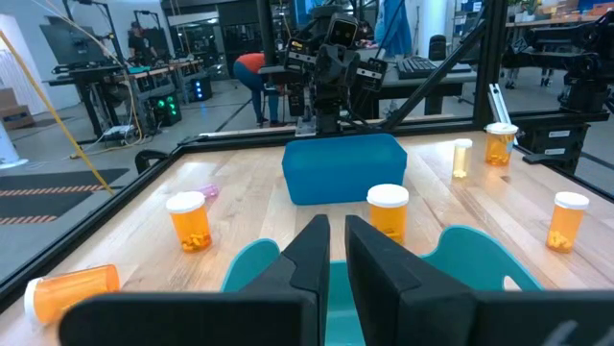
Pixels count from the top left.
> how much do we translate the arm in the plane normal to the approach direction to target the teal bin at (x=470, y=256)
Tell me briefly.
Approximately 12 cm right and 9 cm down.
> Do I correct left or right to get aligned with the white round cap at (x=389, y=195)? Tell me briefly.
Right, no doubt.
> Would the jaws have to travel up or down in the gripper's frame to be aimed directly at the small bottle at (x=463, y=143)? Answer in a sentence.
For pointing at the small bottle at (x=463, y=143), the required vertical shift in the end effector's frame is down.
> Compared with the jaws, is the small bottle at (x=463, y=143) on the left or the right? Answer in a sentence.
Pretty sure it's right.
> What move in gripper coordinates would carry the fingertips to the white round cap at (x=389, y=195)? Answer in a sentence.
You'd move 8 cm right, 8 cm down and 22 cm forward.
